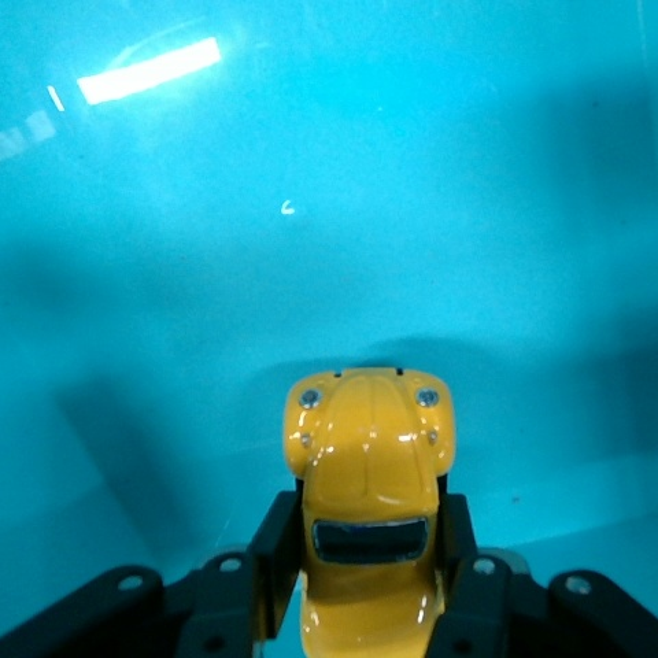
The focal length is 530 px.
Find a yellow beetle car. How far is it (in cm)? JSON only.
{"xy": [365, 479], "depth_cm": 13.1}
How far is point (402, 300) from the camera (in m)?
0.180
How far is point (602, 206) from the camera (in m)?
0.168
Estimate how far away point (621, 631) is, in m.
0.094
